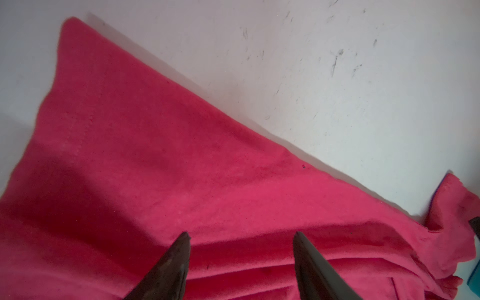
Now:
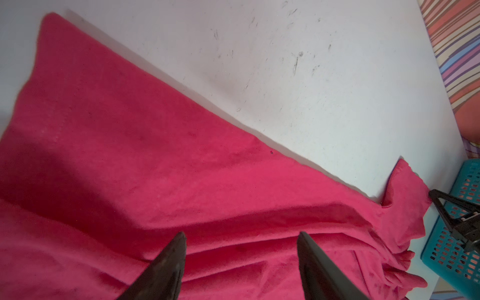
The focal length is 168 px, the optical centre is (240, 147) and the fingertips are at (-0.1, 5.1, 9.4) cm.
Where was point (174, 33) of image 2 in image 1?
[200, 34]
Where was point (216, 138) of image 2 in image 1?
[243, 150]
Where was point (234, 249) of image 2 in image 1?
[259, 272]
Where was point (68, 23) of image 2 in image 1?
[89, 28]
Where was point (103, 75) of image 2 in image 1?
[125, 83]
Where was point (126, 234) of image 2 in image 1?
[144, 252]
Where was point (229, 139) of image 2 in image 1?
[256, 151]
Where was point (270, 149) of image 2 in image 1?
[302, 162]
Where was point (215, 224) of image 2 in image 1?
[238, 243]
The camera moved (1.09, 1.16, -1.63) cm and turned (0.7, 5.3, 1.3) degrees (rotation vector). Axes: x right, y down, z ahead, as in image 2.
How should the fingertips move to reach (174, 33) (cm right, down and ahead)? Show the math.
In image 1: (200, 34)
Lens distortion: small
Without the rotation = (200, 34) rotated by (-0.7, -5.3, -1.3) degrees = (181, 35)
Parallax in x = 181 - 174 = 7 px, too small to triangulate
Depth ~ 12.6 cm
Right of the camera ~ -5.0 cm
Down from the camera ~ -8.0 cm
Offset = (right, down, depth) - fingertips = (-5.0, -8.0, 12.6) - (-0.1, 5.1, 9.4) = (-4.9, -13.1, 3.2) cm
If I closed now, would that point be between the fingertips? no
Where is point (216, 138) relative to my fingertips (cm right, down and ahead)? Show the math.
In image 1: (243, 150)
Lens distortion: small
Without the rotation = (243, 150) rotated by (-0.7, -5.3, -1.3) degrees = (228, 152)
Parallax in y = 152 - 138 = 14 px
Pixels from centre = 152 - 147 = 5 px
Depth = (focal length * move down - pixels from centre * move ahead) / parallax = (168 * 1.16 - 5 * (-1.63)) / 14 = (194.88 - (-8.15)) / 14 = 203.03 / 14 = 14.5 cm
Right of the camera = (x - centre x) * depth / focal length = (216 - 240) * 14.5 / 168 = -2.1 cm
Down from the camera = (y - centre y) * depth / focal length = (138 - 147) * 14.5 / 168 = -0.8 cm
Offset = (right, down, depth) - fingertips = (-2.1, -0.8, 14.5) - (-0.1, 5.1, 9.4) = (-2.0, -5.9, 5.1) cm
If I closed now, would that point be between the fingertips? no
